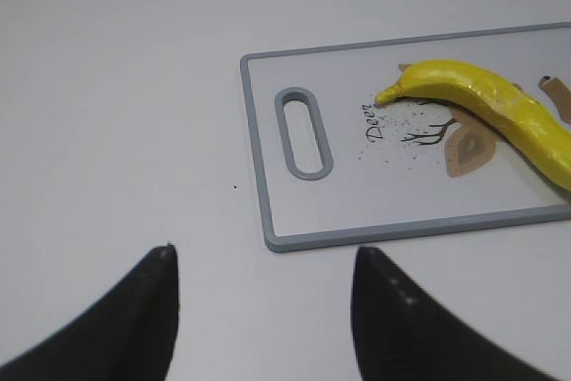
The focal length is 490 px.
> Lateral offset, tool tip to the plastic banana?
Right: 0.181 m
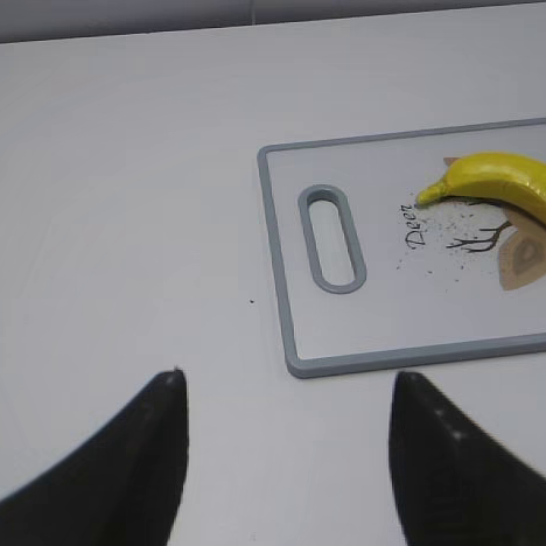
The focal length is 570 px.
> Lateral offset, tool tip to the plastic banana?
Right: 0.180 m
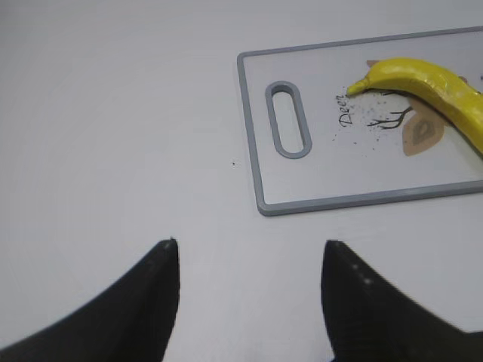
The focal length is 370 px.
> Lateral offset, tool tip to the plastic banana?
Right: 0.188 m
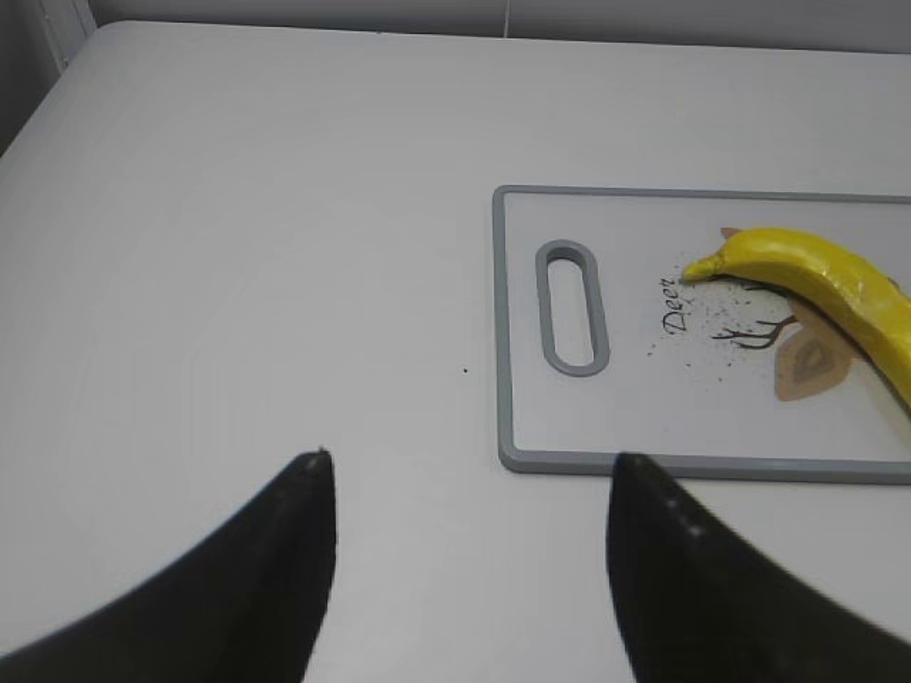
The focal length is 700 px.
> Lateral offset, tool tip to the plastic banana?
Right: 0.204 m
